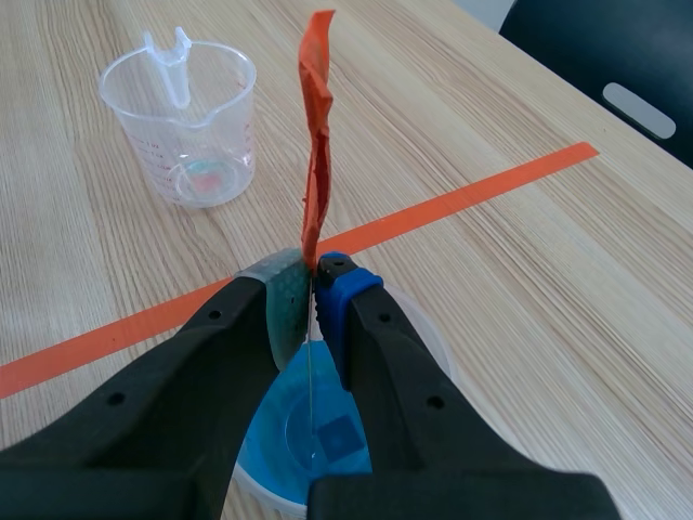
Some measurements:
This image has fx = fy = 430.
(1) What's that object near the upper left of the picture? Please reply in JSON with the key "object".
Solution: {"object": "clear plastic measuring cup"}
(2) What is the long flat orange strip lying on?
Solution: The long flat orange strip is lying on a table with a wood-grain surface.
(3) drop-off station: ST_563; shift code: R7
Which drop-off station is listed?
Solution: The drop-off station listed is ST_563.
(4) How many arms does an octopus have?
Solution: Eight arms
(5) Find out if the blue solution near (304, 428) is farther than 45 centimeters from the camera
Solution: no
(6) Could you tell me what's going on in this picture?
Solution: A black gripper holds a crumpled orange strip above a container with something bright blue in it, with a clear measuring cup nearby on a wood-grain table.
